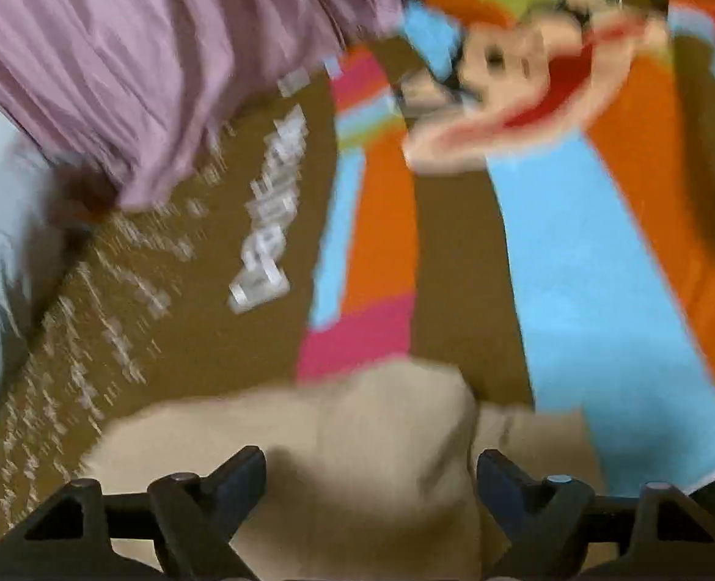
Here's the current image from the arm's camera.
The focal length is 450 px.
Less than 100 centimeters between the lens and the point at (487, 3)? yes
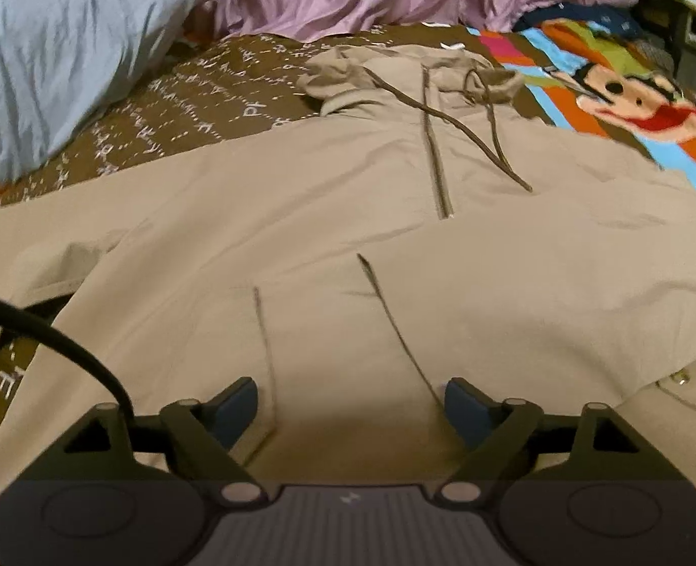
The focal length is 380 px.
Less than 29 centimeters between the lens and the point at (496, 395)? yes
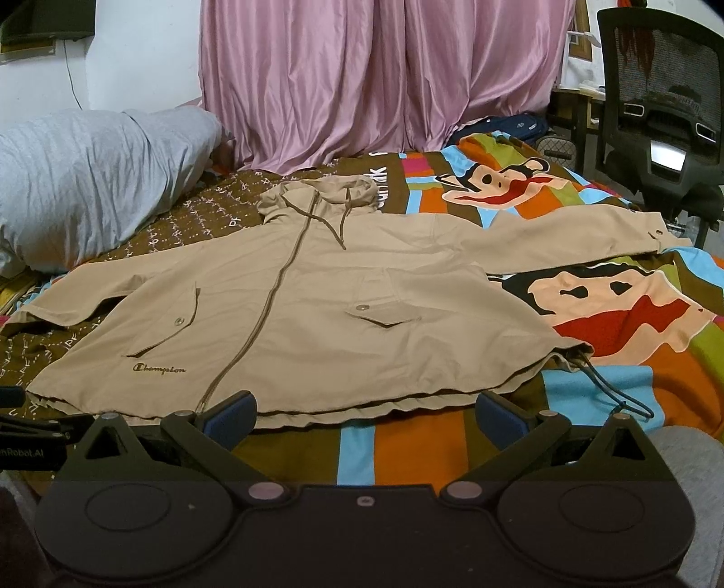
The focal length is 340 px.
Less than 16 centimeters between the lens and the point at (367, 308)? no
